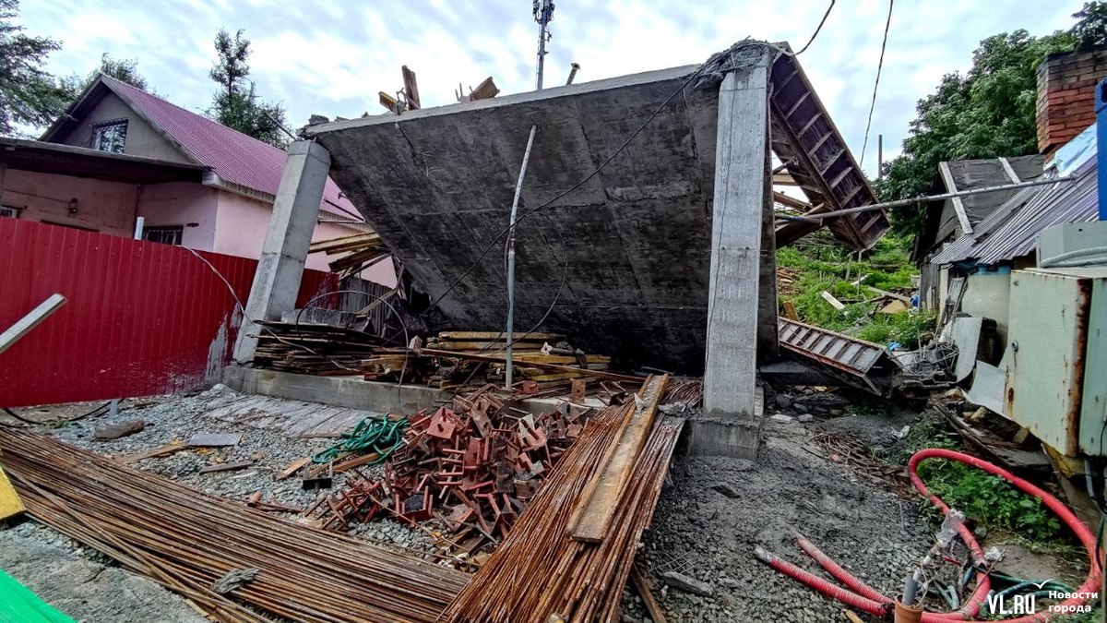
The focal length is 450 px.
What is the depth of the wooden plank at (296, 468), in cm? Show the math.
Opposite edges: (278, 479), (308, 457)
True size ~ 35.4 cm
Size in pixels = sqrt((308 - 278)**2 + (479 - 457)**2) = 37 px
Distance from the camera = focal length * true size / size in pixels = 450 * 35.4 / 37 = 430.5 cm
